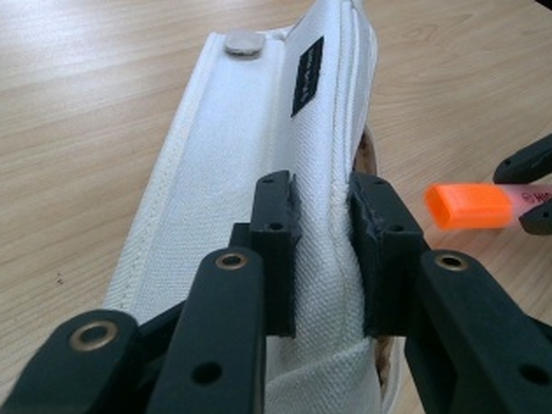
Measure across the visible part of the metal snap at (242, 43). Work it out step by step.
Physical size ~ 2.6 cm
Endpoints: (225, 43), (263, 43)
Size in pixels = 263 - 225 = 38 px
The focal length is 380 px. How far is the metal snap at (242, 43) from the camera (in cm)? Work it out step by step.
Distance = focal length * physical size / size in pixels = 380 * 2.6 / 38 = 26.0 cm
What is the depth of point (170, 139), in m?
0.212
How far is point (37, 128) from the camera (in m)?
0.204
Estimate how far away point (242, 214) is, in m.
0.186
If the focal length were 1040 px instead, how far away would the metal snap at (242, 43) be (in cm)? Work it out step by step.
Distance = focal length * physical size / size in pixels = 1040 * 2.6 / 38 = 71.2 cm
